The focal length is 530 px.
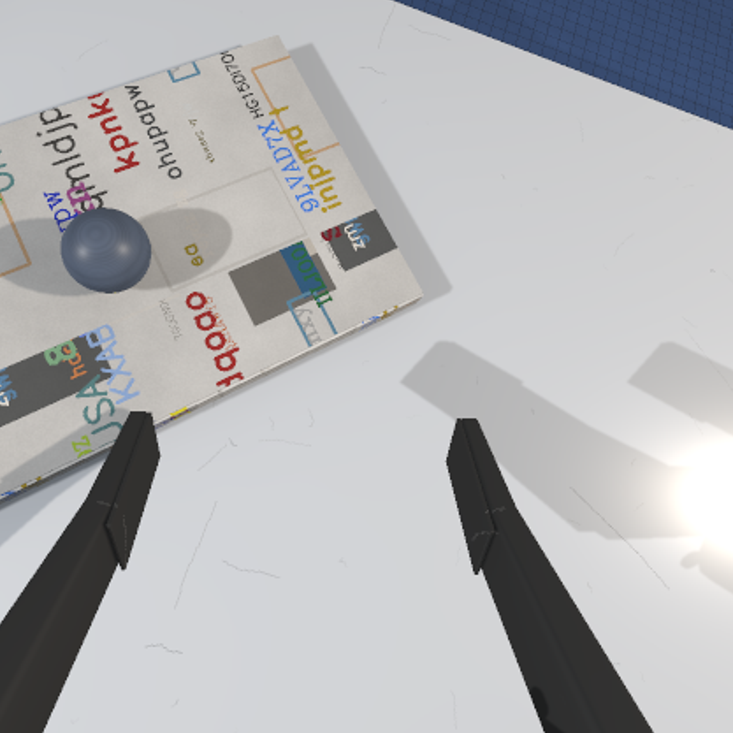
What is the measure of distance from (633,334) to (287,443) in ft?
0.514

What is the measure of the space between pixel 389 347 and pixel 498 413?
51mm

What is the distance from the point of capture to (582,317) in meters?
0.238

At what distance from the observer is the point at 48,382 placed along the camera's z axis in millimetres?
176

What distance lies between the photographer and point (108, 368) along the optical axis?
0.181 m

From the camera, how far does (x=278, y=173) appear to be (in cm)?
20.8

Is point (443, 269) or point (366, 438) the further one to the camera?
point (443, 269)

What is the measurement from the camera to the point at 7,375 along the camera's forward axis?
0.570ft

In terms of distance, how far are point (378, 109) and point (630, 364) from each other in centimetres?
15.7

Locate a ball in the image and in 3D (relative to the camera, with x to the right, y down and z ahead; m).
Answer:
(106, 250), at (-0.082, -0.037, 0.161)

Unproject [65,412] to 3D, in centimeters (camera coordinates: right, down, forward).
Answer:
(-10.3, 1.6, 17.6)

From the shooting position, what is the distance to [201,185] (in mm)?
200

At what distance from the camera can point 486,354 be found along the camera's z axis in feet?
0.740

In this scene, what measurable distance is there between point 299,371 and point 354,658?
0.103m

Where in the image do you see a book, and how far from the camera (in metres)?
[65,357], 0.179 metres

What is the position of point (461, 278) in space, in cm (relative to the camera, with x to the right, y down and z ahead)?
(4.0, -3.8, 23.0)

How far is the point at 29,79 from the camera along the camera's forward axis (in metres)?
0.206
